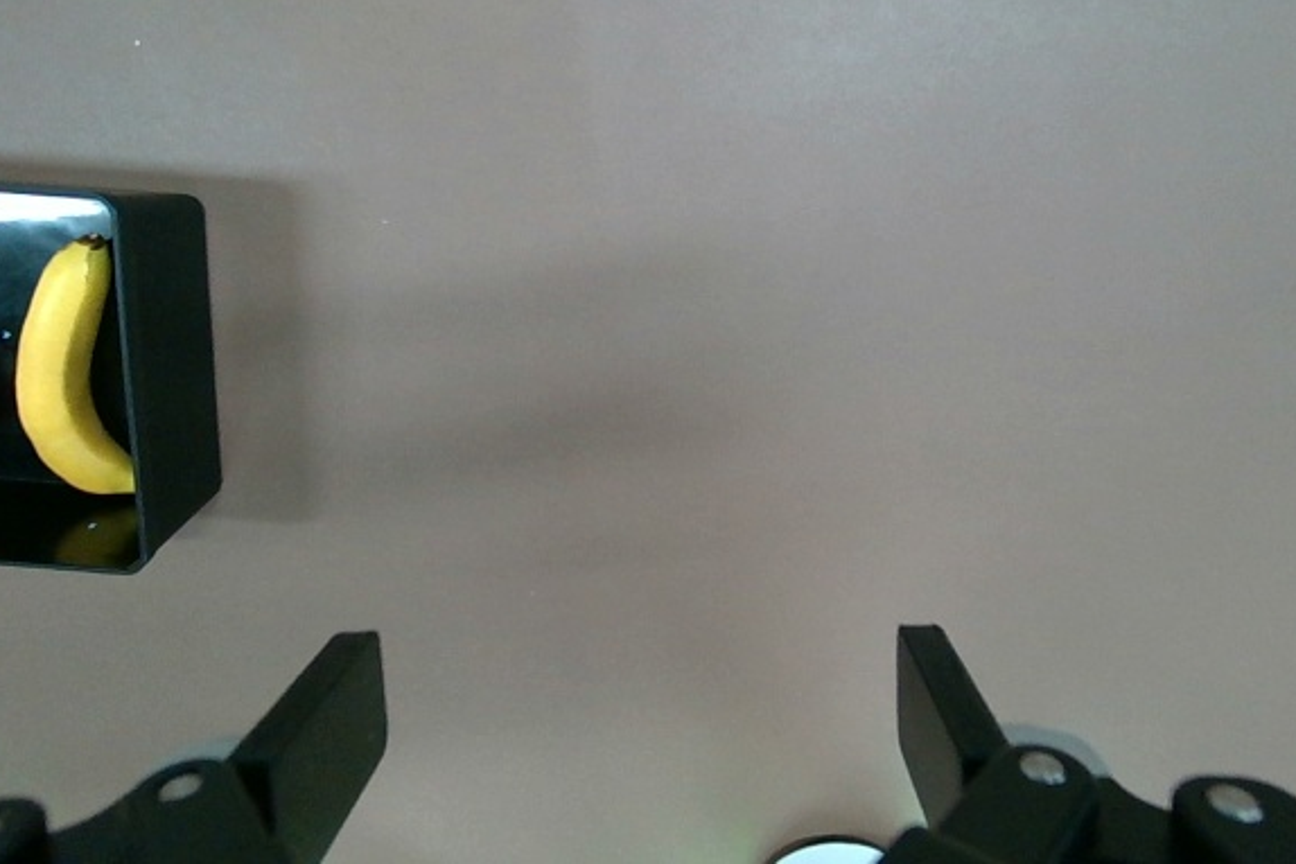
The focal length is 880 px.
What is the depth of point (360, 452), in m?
0.631
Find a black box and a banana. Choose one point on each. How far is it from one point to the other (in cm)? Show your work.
Black box: pixel (154, 373), depth ≈ 53.9 cm
Banana: pixel (64, 425), depth ≈ 56.9 cm
Gap in the image plane ≈ 8.7 cm
Depth gap = 56.9 − 53.9 = 3.0 cm
Total distance = √(gap in the image plane² + depth gap²) = √(8.7² + 3.0²) = 9.2 cm
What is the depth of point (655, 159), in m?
0.575
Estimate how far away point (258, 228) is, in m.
0.598
